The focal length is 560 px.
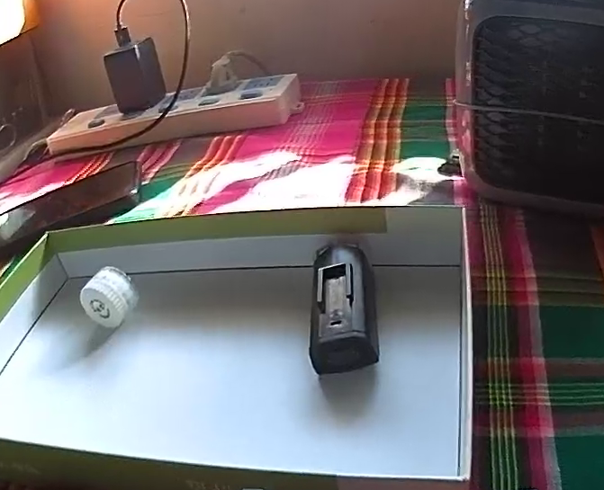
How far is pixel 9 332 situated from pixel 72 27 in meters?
0.517

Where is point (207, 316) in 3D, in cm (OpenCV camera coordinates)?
(-4.7, 3.4, 27.0)

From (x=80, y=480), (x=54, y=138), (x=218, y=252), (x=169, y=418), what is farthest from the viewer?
(x=54, y=138)

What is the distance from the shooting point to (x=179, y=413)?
0.222m

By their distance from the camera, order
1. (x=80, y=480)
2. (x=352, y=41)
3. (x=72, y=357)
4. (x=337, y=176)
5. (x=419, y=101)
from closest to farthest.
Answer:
(x=80, y=480) → (x=72, y=357) → (x=337, y=176) → (x=419, y=101) → (x=352, y=41)

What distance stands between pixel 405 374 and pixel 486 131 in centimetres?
14.8

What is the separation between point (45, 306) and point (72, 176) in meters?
0.219

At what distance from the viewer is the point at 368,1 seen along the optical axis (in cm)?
54.9

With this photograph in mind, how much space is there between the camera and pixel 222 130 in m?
0.491

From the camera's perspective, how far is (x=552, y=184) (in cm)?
28.1

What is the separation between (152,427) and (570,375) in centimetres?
17.5

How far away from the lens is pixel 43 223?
15.22 inches

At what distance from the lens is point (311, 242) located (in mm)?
279

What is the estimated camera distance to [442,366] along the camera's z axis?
0.216 meters

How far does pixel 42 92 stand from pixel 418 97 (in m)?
0.502

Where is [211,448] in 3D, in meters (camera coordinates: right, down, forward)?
(-0.037, 0.077, 0.203)

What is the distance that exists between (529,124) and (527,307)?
101mm

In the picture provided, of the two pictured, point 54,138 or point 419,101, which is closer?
point 419,101

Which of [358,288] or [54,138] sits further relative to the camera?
[54,138]

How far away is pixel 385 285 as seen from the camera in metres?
0.264

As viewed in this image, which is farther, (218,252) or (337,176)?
(337,176)

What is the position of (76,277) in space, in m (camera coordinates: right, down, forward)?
(-0.141, 0.015, 0.327)

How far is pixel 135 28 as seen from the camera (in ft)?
2.071
